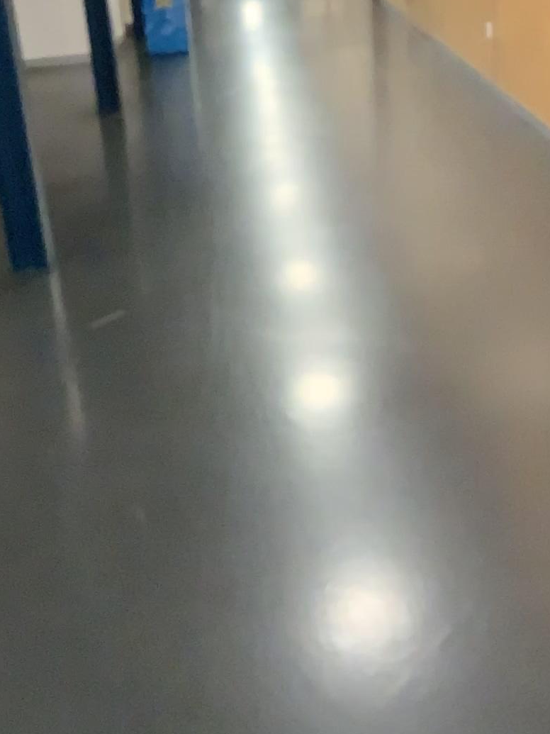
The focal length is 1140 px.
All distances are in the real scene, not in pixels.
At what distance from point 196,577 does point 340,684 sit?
456 millimetres

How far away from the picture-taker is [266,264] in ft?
13.9

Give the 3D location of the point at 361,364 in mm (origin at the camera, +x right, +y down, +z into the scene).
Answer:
(252, -7, 3367)

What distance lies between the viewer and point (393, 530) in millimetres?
2555

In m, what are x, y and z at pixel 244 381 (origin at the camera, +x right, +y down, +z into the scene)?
(-0.09, 0.04, 3.32)

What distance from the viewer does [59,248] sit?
15.1 ft

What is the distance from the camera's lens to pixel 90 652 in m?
2.23

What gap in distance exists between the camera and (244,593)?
2.38 meters

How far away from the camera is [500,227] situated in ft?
14.4

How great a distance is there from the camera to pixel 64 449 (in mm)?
3009

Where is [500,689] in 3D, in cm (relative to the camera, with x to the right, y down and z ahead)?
(39, 56, 207)

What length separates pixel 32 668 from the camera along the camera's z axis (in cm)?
220

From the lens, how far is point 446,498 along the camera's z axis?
8.73ft
